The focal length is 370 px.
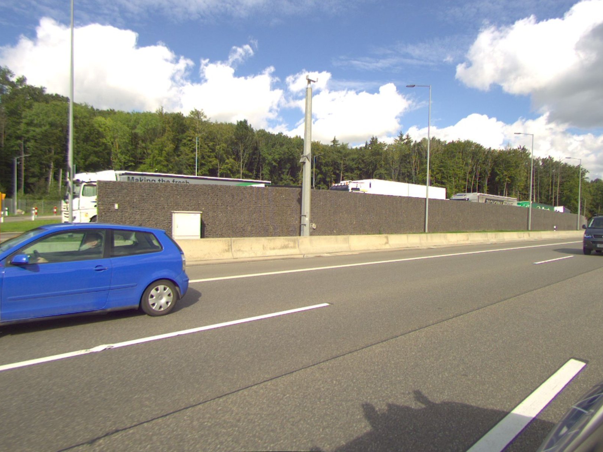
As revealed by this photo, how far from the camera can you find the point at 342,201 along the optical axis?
2441cm

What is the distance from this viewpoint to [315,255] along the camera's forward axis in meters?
16.7

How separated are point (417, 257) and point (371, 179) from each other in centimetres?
1675

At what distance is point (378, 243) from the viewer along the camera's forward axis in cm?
2069

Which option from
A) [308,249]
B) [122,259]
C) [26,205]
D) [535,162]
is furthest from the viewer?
[26,205]

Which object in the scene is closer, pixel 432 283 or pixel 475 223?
pixel 432 283

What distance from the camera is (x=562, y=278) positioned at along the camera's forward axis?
420 inches

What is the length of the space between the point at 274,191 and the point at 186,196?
495 centimetres

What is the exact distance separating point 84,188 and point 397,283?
67.7ft

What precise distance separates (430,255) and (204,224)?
11.0m

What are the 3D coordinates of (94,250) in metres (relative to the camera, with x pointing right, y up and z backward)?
(-2.99, -0.35, -5.28)

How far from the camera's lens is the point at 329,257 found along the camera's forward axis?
51.9 ft

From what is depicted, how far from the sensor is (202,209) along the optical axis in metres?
18.4

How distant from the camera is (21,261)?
15.3 feet

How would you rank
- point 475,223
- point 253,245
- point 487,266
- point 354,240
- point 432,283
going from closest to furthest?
1. point 432,283
2. point 487,266
3. point 253,245
4. point 354,240
5. point 475,223

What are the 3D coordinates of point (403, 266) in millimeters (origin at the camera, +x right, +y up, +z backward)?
(3480, -1327, -13047)

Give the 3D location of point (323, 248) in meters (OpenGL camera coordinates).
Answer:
(1.01, -1.00, -17.70)

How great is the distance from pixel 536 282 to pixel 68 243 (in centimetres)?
1037

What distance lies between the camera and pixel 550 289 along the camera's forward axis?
8.70 meters

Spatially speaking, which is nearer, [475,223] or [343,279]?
[343,279]

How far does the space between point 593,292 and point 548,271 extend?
3.86m

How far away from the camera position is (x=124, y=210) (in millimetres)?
16658

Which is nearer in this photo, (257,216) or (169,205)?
(169,205)
